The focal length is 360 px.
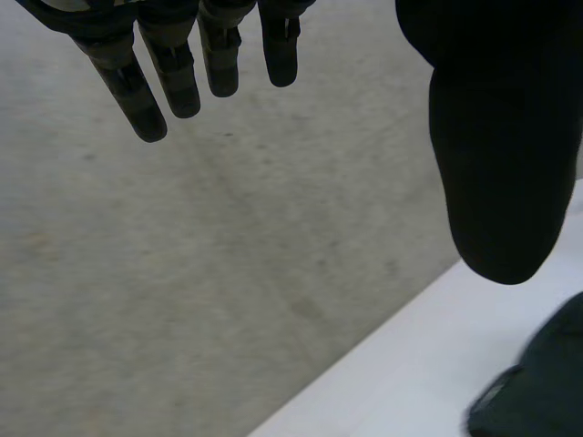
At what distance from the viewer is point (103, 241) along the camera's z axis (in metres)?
0.529

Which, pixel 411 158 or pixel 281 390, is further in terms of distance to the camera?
pixel 411 158

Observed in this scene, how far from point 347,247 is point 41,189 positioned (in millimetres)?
491

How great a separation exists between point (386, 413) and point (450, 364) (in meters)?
0.092

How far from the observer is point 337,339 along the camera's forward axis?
1.997ft

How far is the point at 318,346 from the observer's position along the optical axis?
1.959 ft

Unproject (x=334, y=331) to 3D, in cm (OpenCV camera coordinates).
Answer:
(7.2, 18.8, 61.0)

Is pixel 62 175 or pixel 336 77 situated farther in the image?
pixel 336 77

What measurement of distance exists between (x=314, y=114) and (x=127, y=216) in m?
0.374

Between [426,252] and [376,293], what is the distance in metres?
0.137

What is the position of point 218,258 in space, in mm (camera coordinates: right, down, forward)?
(-119, 59, 574)

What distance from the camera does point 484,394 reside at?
33.1 centimetres

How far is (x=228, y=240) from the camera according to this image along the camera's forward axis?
1.915 feet

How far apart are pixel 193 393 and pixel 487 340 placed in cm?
40.9

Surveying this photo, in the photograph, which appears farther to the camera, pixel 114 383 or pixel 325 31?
pixel 325 31

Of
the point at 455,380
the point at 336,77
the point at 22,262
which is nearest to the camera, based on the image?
the point at 455,380

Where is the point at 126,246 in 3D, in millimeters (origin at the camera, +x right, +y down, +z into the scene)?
(-251, 37, 537)

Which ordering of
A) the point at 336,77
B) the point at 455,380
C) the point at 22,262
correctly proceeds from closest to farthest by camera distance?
the point at 455,380 < the point at 22,262 < the point at 336,77

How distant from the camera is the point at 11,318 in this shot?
18.87 inches

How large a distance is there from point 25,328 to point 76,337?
6.5 centimetres

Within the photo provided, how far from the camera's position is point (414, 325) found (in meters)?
0.555

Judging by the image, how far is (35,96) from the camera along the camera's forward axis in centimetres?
53.5

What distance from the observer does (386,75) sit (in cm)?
73.7
